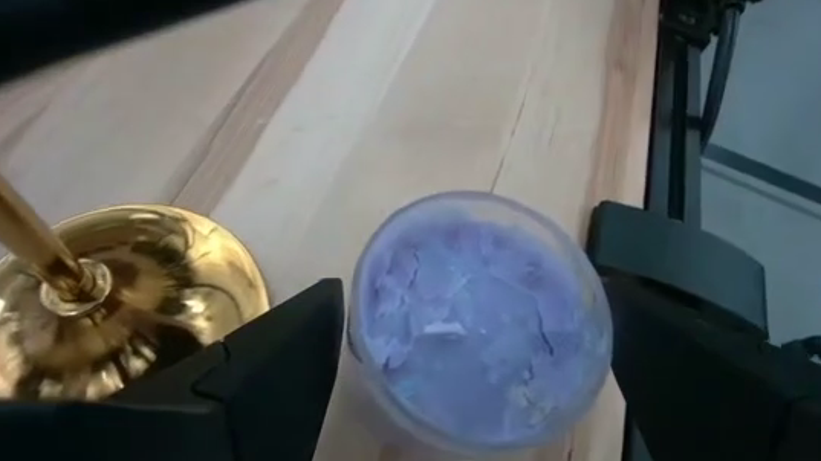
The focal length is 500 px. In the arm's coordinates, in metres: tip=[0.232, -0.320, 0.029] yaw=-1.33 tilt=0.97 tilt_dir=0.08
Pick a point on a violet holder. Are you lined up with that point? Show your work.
Violet holder: pixel (482, 319)
Spot straight below the gripper: (475, 305)
Error right in the picture: about -0.002 m
Error up in the picture: about -0.008 m
Picture right, in the arm's axes = (cos(yaw), sin(yaw)) = (cos(-1.33), sin(-1.33)) = (0.238, -0.971)
Picture up, in the arm's axes = (-sin(yaw), cos(yaw)) = (0.971, 0.238)
Move = error right * picture right + error up * picture up = -0.002 * (0.238, -0.971) + (-0.008) * (0.971, 0.238) = (-0.008, 0.000) m
Goal = tip + move = (0.232, -0.320) + (-0.008, 0.000) = (0.224, -0.320) m
Distance to move = sqrt((-0.008)^2 + 0.000^2) = 0.008 m
Lined up (within 0.02 m)? 0.008 < 0.02, so yes
